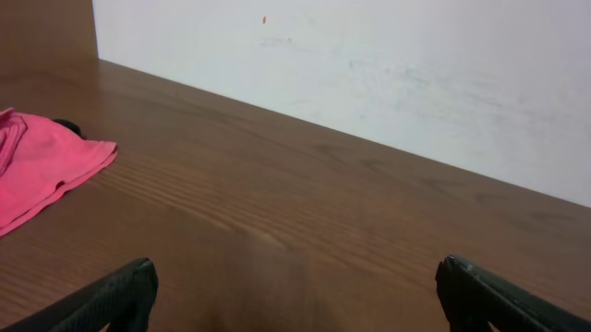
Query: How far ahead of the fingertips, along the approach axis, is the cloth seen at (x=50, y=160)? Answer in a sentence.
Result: Projected onto the approach axis, the distance from the fingertips to the cloth seen at (x=50, y=160) comes to 23.9cm.
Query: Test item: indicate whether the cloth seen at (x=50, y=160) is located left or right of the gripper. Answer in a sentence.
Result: In the photo, the cloth seen at (x=50, y=160) is found to the left of the gripper.
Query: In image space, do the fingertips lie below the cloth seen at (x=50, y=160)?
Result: Yes.
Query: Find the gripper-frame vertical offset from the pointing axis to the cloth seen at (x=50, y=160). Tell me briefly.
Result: The gripper should go 7.3cm down.
